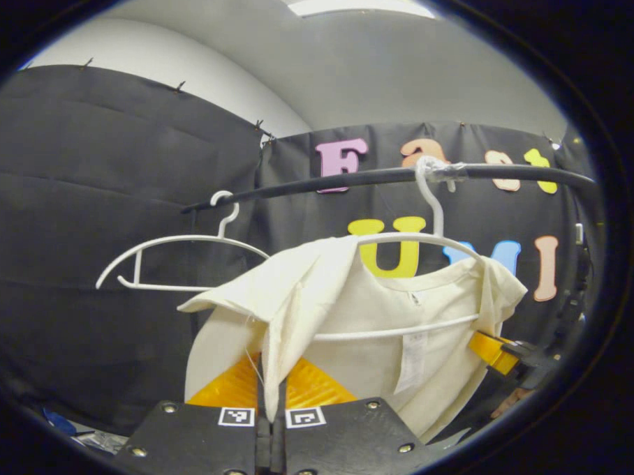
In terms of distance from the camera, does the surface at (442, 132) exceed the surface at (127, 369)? yes
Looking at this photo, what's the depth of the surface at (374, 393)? 17.9 cm, roughly.
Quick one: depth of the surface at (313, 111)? The depth is 234.0 cm.
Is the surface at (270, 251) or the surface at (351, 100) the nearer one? The surface at (270, 251), it seems.
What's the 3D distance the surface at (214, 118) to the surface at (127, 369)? roughly 145.9 cm
